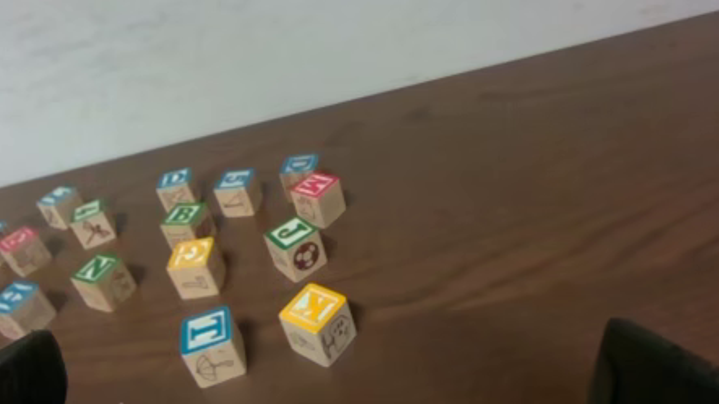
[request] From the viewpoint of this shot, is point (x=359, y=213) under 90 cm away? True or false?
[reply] True
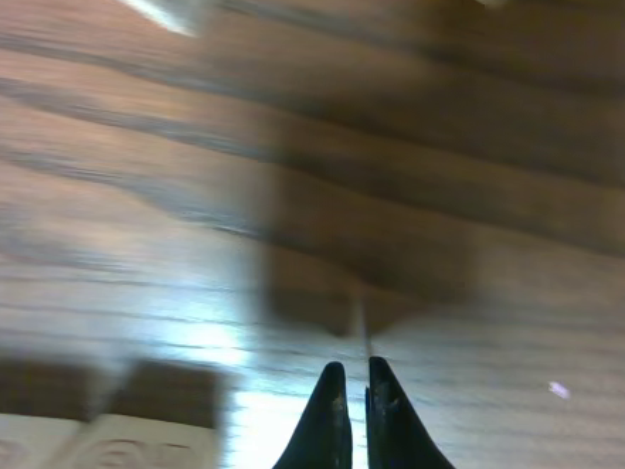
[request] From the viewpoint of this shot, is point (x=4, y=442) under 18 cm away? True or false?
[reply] True
